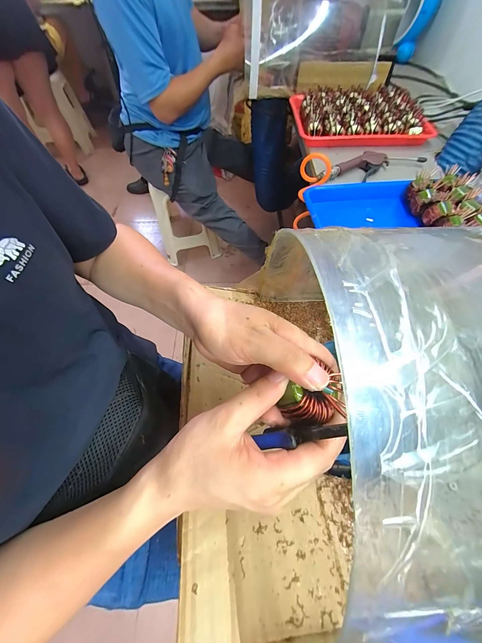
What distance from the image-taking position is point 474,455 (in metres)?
0.09

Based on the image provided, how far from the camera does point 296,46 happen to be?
0.68 m

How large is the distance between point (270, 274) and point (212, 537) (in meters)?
0.27

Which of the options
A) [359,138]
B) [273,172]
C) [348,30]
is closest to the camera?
[359,138]

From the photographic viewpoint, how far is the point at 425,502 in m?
0.09

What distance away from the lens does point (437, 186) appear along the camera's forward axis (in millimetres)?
473

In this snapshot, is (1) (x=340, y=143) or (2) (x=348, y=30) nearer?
(1) (x=340, y=143)

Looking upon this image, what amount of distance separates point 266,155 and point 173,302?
1.01 m

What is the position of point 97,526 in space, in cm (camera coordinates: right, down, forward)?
(-10.7, 15.3, 18.8)

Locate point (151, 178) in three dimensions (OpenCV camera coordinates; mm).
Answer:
(-337, -537, 947)

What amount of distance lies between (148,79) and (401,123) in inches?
28.05

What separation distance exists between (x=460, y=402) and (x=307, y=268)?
234 mm

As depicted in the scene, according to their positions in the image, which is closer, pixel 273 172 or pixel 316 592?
pixel 316 592

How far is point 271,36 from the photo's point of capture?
0.69m

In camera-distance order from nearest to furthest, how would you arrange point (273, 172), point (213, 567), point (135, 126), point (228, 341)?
point (228, 341), point (213, 567), point (135, 126), point (273, 172)

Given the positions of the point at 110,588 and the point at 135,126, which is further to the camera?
the point at 135,126

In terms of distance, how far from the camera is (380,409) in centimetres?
9.0

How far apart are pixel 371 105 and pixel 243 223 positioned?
506 millimetres

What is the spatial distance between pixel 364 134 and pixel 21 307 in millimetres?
758

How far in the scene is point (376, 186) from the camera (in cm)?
50.5

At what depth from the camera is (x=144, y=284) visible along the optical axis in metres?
0.28

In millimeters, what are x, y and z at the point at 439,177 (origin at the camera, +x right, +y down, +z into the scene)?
(391, -284, 496)

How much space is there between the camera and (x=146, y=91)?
75.5 cm
